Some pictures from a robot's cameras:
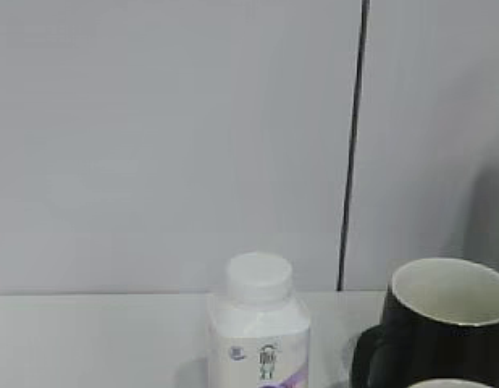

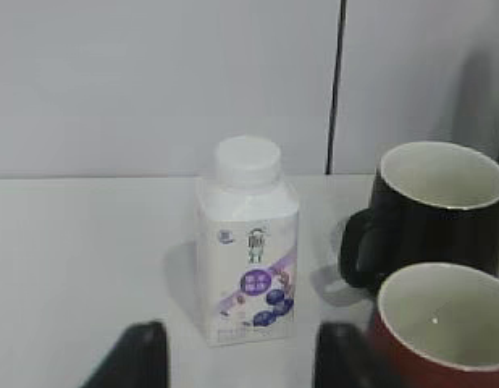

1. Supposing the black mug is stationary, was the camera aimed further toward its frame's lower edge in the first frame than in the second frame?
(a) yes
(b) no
(b)
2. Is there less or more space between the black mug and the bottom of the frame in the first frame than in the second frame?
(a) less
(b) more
(a)
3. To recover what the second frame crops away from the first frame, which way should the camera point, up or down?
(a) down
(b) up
(b)
